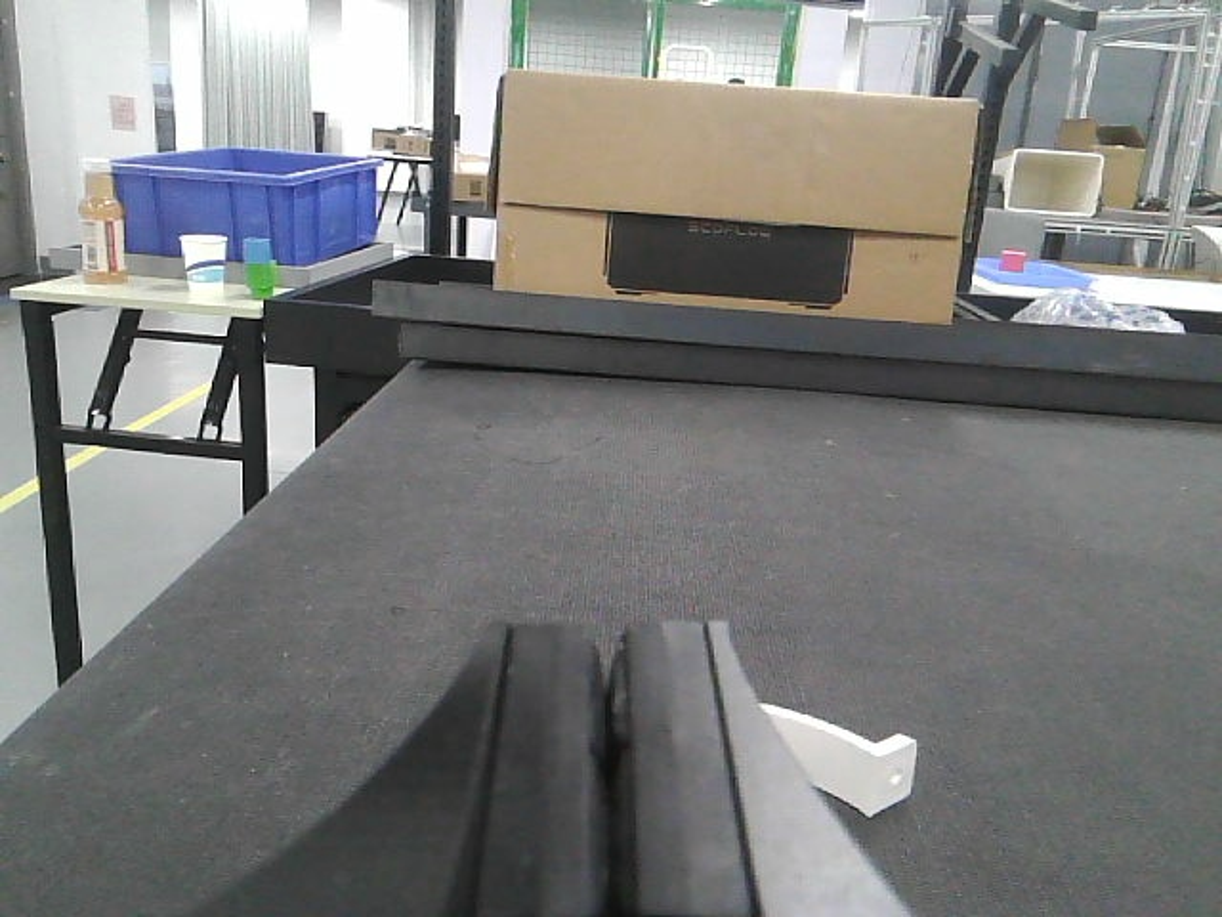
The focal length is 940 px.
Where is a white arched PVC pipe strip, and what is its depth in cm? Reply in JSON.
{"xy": [867, 774], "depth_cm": 35.0}
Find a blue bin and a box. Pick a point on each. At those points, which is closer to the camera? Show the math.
Blue bin: pixel (312, 201), depth ≈ 180.1 cm
Box: pixel (638, 199), depth ≈ 98.1 cm
Comparison: 98.1 < 180.1
Closer to the camera: box
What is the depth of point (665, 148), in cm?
96.9
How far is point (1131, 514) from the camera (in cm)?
66.2
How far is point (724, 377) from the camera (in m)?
0.960
